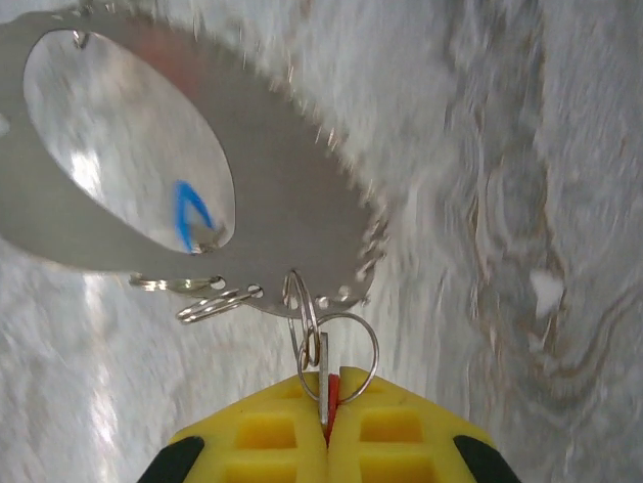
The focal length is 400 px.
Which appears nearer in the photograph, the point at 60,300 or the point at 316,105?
the point at 60,300

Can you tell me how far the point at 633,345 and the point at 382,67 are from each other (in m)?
0.19

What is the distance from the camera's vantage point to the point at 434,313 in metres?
0.19

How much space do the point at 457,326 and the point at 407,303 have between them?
27 mm

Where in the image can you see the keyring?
[351, 343]

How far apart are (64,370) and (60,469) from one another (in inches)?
1.52

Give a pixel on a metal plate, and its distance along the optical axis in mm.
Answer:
[291,200], 185 mm

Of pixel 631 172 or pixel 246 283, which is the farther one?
pixel 631 172

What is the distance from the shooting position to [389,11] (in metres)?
0.21

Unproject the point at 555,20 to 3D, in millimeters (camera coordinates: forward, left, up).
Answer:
(221, -132, 124)

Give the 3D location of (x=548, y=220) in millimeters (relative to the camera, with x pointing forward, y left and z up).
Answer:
(205, -117, 11)

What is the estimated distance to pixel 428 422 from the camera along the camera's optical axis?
6.7cm

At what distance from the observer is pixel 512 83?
213mm

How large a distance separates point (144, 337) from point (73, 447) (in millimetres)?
51

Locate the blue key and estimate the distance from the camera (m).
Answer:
(189, 215), 0.181 m

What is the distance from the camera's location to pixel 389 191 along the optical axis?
0.20 metres

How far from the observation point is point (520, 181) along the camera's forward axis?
0.21m

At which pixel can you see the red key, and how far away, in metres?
(333, 390), 0.079 metres

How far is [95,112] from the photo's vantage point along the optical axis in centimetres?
18.2

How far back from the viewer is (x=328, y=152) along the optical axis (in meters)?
0.19
